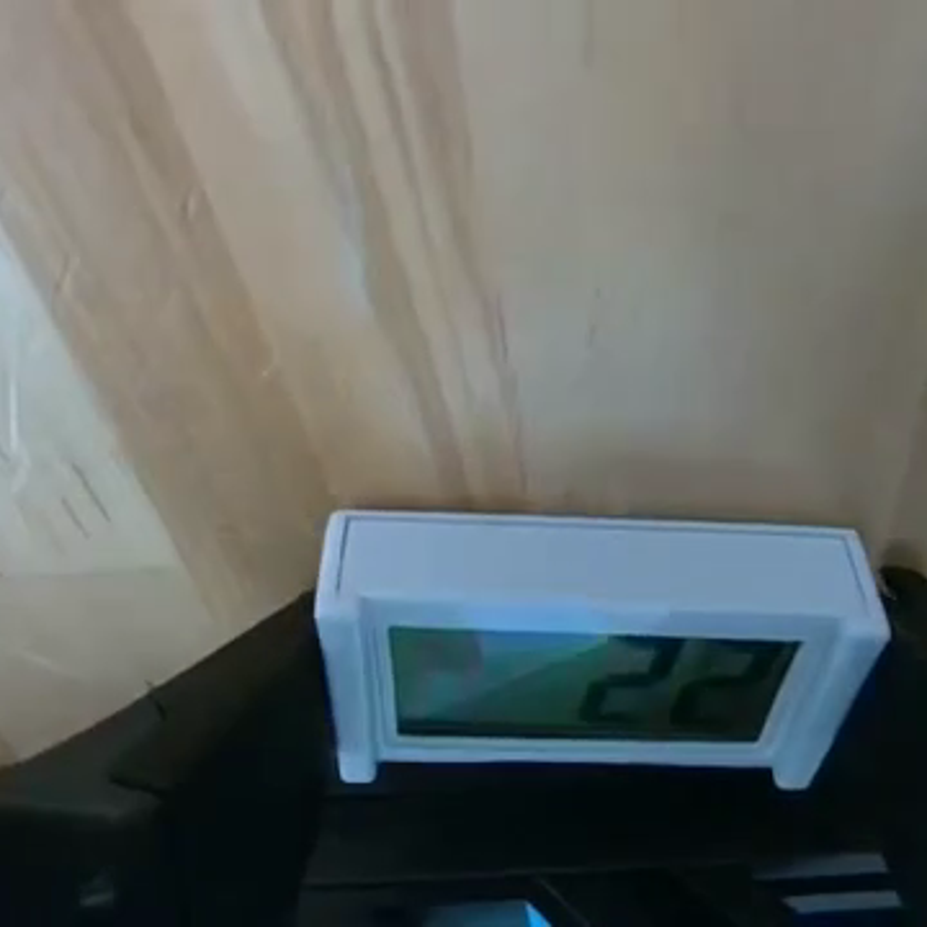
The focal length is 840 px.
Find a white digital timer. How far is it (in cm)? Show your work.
Location: (542, 639)
Endpoints: (322, 645), (878, 652)
Span in the image = √((878 - 322)² + (652 - 645)²) = 556 px
Real span ≈ 6.0 cm
Distance from the camera = focal length · real span / span in the image = 840 · 6.0 / 556 = 9.1 cm
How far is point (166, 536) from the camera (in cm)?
10.0
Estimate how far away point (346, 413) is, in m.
0.088
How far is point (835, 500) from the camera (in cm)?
9.7
